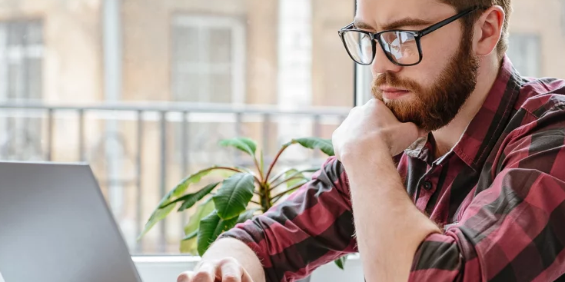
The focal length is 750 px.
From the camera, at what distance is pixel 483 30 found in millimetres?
1251

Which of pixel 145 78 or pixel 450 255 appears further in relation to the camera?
pixel 145 78

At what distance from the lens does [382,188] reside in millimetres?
1031

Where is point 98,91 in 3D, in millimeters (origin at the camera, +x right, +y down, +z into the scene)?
(-1173, -313, 4813)

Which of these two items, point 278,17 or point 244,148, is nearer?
point 244,148

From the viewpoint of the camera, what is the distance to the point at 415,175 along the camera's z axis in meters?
1.33

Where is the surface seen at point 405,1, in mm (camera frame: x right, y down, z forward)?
(195, -221, 1182)

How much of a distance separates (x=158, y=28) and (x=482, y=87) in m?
3.79

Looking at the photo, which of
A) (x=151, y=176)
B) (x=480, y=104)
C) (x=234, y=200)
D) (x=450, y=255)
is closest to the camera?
(x=450, y=255)

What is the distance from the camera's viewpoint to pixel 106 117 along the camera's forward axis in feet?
14.6

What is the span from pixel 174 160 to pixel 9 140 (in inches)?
35.9

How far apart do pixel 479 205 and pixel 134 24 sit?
13.3 ft

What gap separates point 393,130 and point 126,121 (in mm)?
3356

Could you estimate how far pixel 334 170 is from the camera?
1.43 metres

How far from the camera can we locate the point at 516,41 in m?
4.61

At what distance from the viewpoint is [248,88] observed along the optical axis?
504cm

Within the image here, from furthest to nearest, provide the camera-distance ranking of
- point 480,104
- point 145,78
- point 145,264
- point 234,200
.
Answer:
point 145,78 > point 145,264 > point 234,200 > point 480,104

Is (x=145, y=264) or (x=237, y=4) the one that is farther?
(x=237, y=4)

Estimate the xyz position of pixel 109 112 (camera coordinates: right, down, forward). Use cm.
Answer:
(-99, -16, 434)

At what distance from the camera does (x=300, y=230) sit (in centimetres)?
138

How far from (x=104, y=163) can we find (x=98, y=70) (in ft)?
2.16

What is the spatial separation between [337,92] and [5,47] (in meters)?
2.17

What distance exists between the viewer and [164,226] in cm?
377
